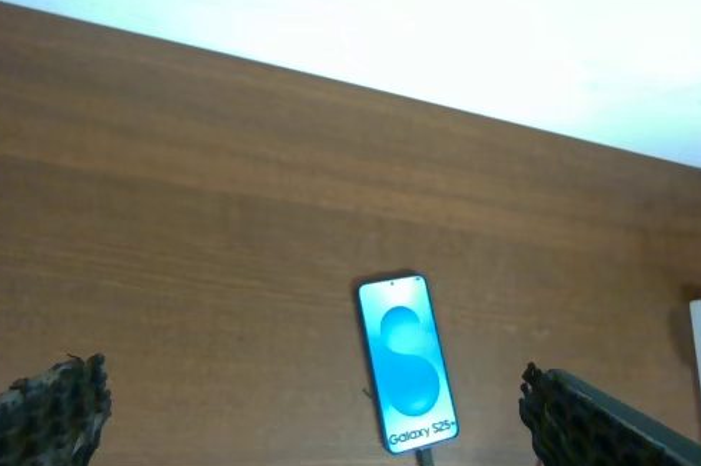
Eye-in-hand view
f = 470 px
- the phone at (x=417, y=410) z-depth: 17.1 inches
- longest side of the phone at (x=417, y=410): 6.2 inches
